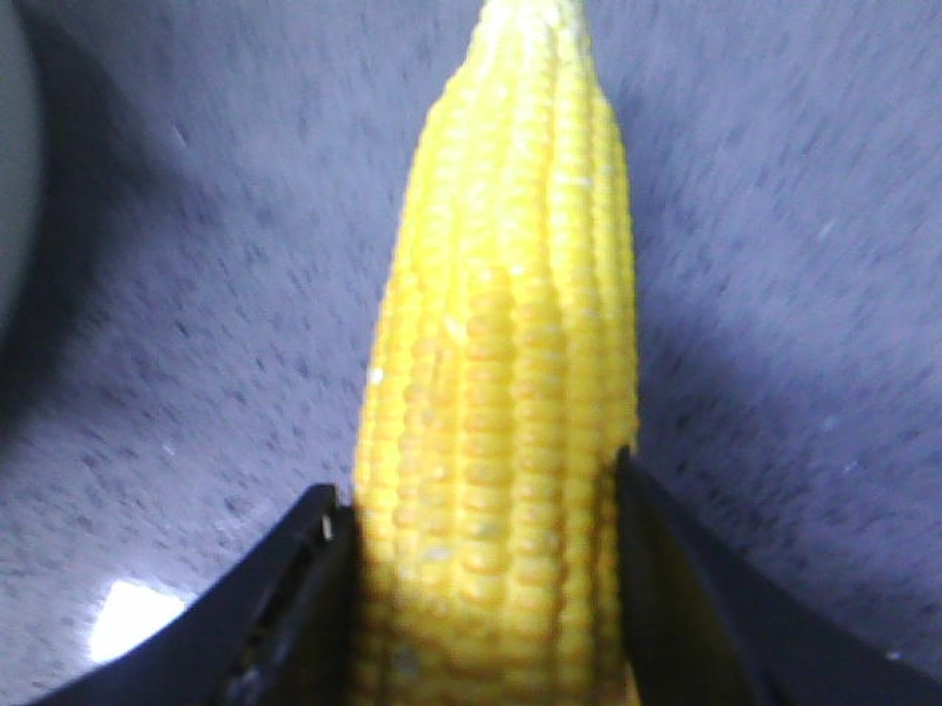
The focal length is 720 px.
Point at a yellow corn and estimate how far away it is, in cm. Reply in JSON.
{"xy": [498, 408], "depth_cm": 9.7}
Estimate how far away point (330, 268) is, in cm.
21.3
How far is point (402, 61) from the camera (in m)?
0.230
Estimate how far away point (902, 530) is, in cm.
18.3
